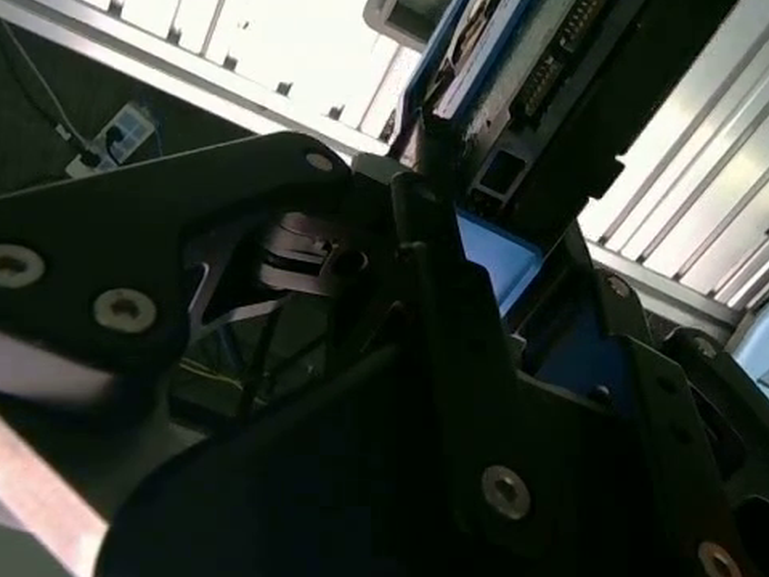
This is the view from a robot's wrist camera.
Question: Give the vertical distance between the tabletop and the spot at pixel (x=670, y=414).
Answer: About 37.3 cm

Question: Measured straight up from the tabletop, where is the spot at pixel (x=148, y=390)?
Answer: About 38.8 cm

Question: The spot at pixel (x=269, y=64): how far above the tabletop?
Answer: About 0.0 cm

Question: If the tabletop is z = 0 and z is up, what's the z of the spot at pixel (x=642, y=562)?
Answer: About 39.5 cm

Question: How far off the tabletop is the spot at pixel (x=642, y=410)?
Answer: About 37.4 cm

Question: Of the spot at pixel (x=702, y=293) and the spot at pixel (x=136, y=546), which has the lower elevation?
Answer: The spot at pixel (x=702, y=293)

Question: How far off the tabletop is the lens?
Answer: About 43.7 cm

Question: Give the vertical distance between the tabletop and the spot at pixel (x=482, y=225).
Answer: About 32.7 cm

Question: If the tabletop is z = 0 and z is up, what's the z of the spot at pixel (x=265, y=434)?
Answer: About 39.0 cm

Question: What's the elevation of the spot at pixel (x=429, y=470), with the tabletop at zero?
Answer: About 39.0 cm

